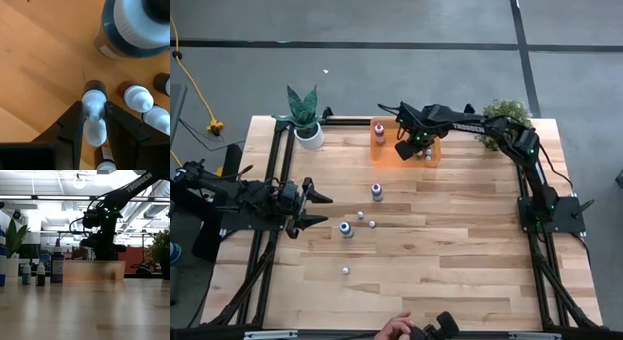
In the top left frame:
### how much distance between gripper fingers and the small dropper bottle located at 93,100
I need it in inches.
0.2 in

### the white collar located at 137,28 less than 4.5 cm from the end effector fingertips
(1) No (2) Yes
(1)

